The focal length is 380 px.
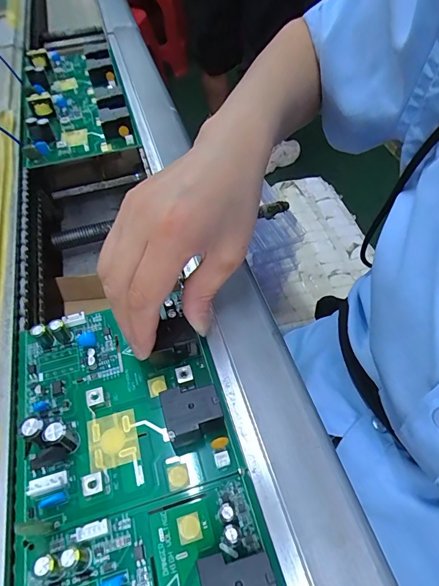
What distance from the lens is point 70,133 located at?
417mm

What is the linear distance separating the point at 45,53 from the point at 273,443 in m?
0.57

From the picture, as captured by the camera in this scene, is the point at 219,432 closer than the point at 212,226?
No

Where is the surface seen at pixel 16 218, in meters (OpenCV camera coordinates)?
(-0.179, -0.066, 0.335)

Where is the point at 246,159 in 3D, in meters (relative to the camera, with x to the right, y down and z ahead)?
(0.016, -0.078, 0.222)

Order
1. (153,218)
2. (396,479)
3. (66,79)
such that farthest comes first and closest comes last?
(66,79)
(396,479)
(153,218)

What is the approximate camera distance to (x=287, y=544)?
18.2cm

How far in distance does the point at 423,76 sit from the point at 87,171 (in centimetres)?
42.6

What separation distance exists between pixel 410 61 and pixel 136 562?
30.2cm

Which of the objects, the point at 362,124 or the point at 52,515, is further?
the point at 362,124

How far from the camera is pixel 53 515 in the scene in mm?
198

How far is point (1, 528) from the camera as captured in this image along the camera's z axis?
19.1 centimetres

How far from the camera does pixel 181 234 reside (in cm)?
18.6

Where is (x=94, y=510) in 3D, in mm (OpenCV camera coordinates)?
(-65, 114, 199)

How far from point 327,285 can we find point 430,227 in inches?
27.06

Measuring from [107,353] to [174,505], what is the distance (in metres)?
0.10

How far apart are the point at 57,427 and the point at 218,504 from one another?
0.311ft

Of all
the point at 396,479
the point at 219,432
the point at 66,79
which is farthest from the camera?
the point at 66,79

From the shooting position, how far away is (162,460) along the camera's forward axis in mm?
212

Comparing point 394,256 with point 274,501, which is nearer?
point 274,501

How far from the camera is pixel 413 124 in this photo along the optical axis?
0.779ft

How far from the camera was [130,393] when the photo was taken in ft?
0.78

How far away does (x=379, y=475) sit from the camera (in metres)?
0.26
